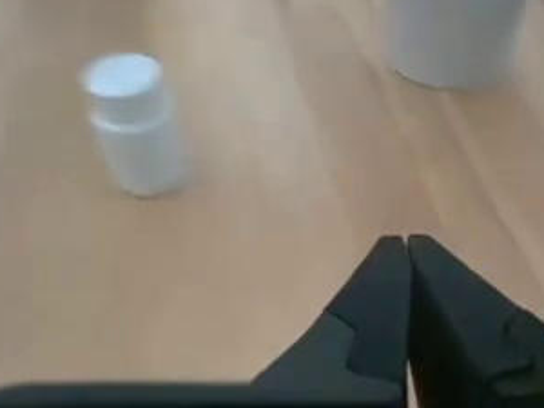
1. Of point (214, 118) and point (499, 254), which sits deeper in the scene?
That would be point (214, 118).
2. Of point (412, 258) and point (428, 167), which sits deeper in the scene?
That would be point (428, 167).
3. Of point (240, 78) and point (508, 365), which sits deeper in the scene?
That would be point (240, 78).
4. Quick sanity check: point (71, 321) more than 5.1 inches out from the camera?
yep
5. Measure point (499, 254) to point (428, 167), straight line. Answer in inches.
Looks like 2.7 inches.
